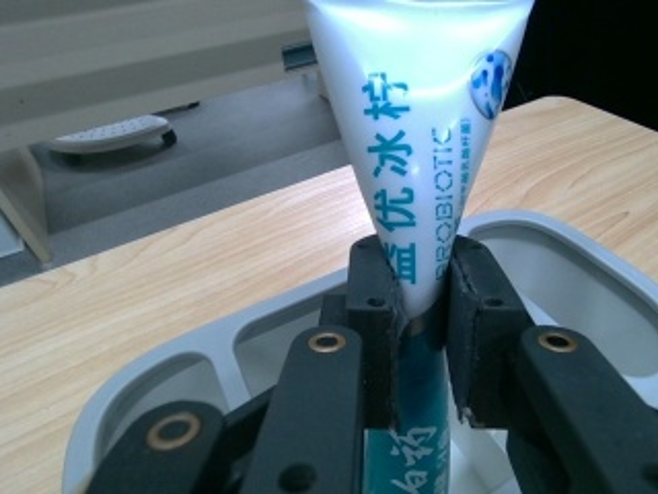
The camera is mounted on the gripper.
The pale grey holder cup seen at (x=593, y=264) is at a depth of 0.132 metres.
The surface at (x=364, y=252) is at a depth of 0.096 metres.
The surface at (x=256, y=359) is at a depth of 0.129 metres.
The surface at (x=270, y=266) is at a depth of 0.307 metres.
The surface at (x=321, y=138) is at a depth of 1.738 metres.
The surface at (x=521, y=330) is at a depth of 0.075 metres.
